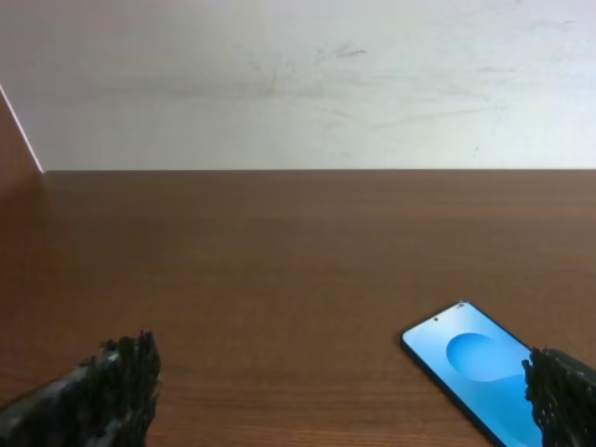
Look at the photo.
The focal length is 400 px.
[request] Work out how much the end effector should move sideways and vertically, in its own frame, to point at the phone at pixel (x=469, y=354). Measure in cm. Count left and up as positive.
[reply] [-9, -15]
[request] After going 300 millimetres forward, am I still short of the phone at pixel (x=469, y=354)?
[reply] no
